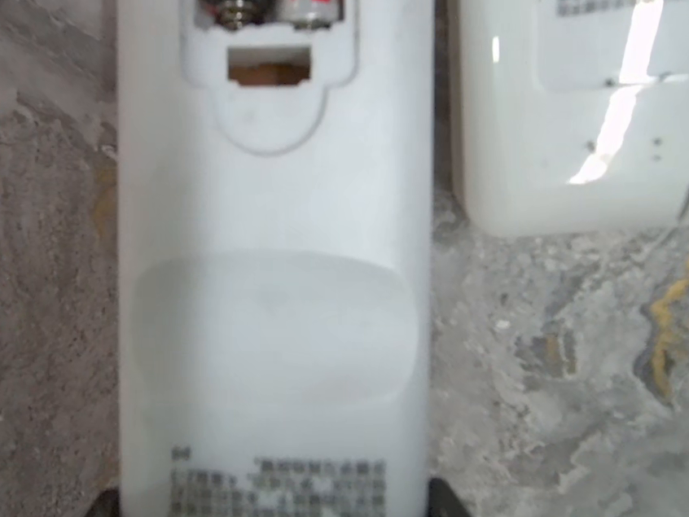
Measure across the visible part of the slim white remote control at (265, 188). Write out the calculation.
Actual span ~ 4.6 cm
Edge pixels: (118, 188), (432, 188)
Span in pixels = 432 - 118 = 314 px
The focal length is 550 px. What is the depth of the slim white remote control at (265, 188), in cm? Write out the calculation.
Distance = focal length * actual span / span in pixels = 550 * 4.6 / 314 = 8.1 cm
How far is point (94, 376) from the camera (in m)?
0.148
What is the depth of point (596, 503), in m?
0.131
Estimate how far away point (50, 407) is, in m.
0.153
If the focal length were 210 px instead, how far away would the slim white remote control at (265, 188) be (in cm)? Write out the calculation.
Distance = focal length * actual span / span in pixels = 210 * 4.6 / 314 = 3.1 cm
